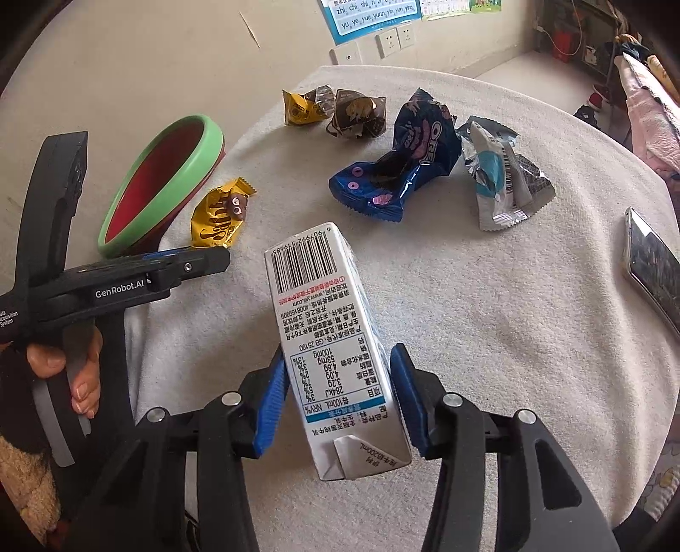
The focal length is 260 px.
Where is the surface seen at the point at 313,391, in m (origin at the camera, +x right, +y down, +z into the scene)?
(-0.010, 0.040, 0.094)

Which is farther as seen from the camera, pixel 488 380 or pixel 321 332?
pixel 488 380

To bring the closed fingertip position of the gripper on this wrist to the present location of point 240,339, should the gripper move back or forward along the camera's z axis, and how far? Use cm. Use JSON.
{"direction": "forward", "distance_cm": 4.4}

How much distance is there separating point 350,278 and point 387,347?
5.9 centimetres

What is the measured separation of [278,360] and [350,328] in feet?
0.106

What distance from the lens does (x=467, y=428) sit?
0.201 ft

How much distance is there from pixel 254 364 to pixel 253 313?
0.118 feet

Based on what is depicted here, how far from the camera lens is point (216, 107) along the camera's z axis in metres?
0.421

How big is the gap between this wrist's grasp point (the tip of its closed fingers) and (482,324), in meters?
0.083

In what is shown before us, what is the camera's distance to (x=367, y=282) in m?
0.163

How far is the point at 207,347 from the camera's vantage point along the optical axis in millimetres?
178

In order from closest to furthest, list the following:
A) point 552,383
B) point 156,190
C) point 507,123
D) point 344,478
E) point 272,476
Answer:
1. point 344,478
2. point 552,383
3. point 272,476
4. point 507,123
5. point 156,190

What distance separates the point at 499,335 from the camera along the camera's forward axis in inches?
5.13

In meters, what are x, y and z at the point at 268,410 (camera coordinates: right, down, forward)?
(-0.024, 0.041, 0.078)

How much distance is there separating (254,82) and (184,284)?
51.3cm

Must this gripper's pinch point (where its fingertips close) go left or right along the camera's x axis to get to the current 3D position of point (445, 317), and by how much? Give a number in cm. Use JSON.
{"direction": "right", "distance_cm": 6.0}

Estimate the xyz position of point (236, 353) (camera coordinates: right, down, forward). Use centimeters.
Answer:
(-7.3, 4.6, 17.0)

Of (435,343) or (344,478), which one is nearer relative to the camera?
(344,478)

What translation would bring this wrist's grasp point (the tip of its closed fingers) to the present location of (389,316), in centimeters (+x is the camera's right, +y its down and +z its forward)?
(2.8, -1.9, 2.3)

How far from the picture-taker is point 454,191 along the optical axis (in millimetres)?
169

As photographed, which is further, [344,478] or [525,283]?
[525,283]

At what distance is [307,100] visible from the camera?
20.9 centimetres

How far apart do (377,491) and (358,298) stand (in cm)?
11.6

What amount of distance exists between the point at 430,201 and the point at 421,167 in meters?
0.026

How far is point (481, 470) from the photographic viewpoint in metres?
0.046

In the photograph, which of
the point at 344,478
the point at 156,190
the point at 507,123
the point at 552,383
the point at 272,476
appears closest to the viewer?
the point at 344,478

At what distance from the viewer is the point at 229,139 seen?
1.637ft
